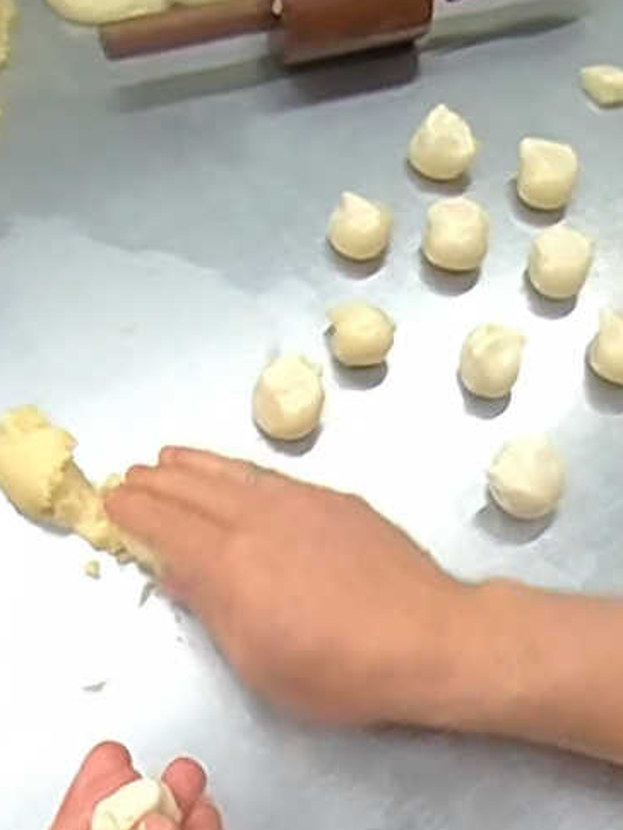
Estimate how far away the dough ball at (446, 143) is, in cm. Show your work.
Endpoints: (464, 119), (421, 176)
True span: about 3.9 cm
Span in pixels = sqrt((464 - 421)^2 + (176 - 119)^2) = 71 px
Focal length: about 1030 px
Depth = focal length * true span / span in pixels = 1030 * 3.9 / 71 = 56.6 cm
